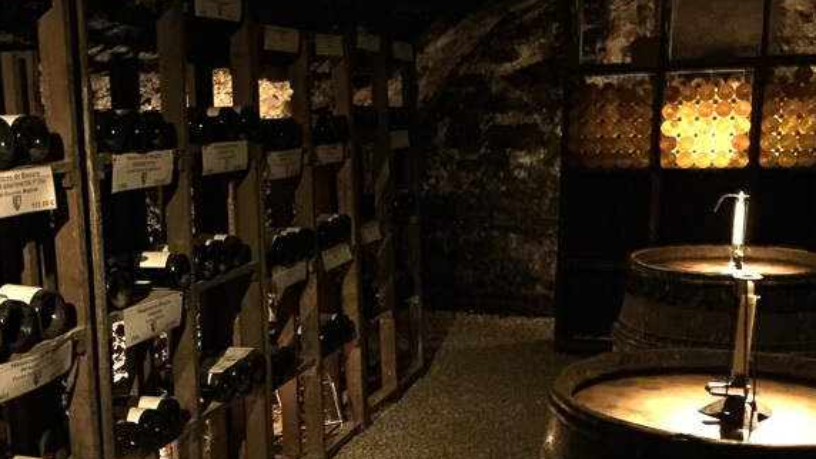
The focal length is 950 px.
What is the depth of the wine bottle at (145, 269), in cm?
287.8
